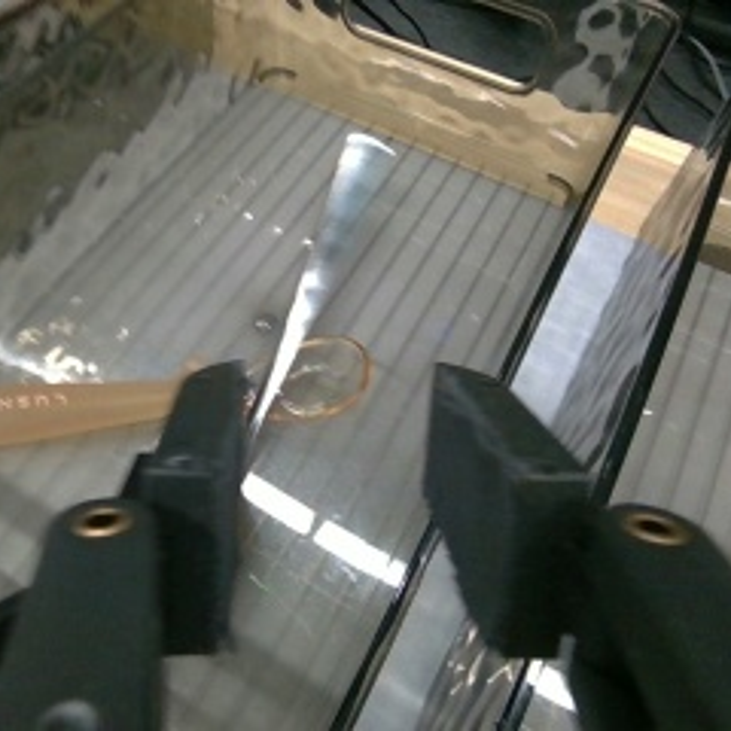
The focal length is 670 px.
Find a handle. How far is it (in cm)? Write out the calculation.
Pixel: (31, 412)
Edges: (56, 386), (63, 437)
Size in pixels = √((63 − 56)² + (437 − 386)²) = 51 px
Actual size ≈ 1.6 cm
Distance = focal length × actual size ÷ size in pixels = 670 × 1.6 ÷ 51 = 21.0 cm
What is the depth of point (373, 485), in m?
0.198
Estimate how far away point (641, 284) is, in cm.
18.7
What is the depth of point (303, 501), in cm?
19.6
